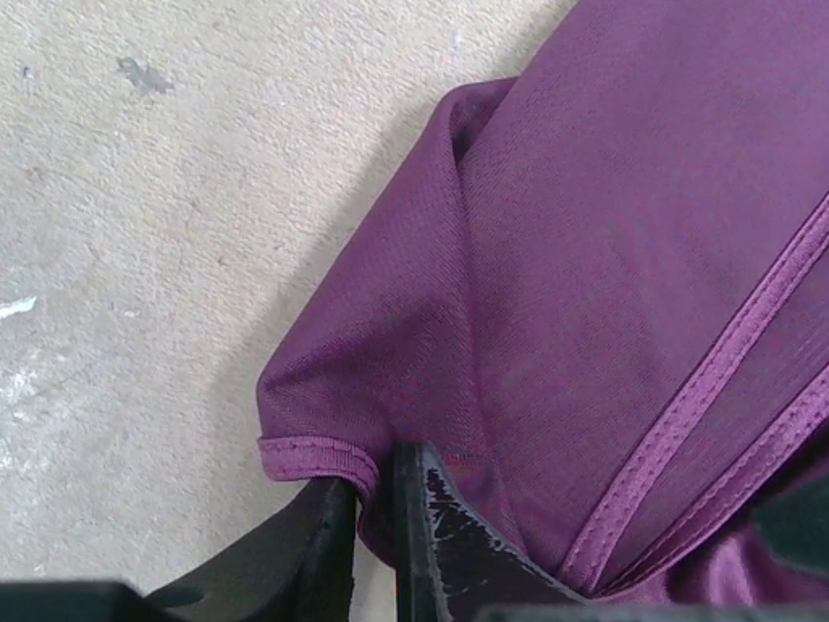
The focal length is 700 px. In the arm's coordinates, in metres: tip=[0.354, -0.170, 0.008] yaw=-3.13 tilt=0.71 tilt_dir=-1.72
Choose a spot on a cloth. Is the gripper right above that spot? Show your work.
Cloth: at (723, 236)
Spot straight below the gripper: (386, 461)
Offset right in the image ≈ 0.076 m
Offset up in the image ≈ 0.048 m
Image right, in the arm's axes = (cos(yaw), sin(yaw)) = (cos(-3.13), sin(-3.13)) = (-1.000, -0.012)
Image up, in the arm's axes = (-sin(yaw), cos(yaw)) = (0.012, -1.000)
Move = offset right × image right + offset up × image up = 0.076 × (-1.000, -0.012) + 0.048 × (0.012, -1.000) = (-0.075, -0.049) m
Target = tip + move = (0.354, -0.170) + (-0.075, -0.049) = (0.279, -0.219) m
Length of the move = √((-0.075)² + (-0.049)²) = 0.090 m
Lined up (within 0.02 m)? 0.090 ≥ 0.02, so no
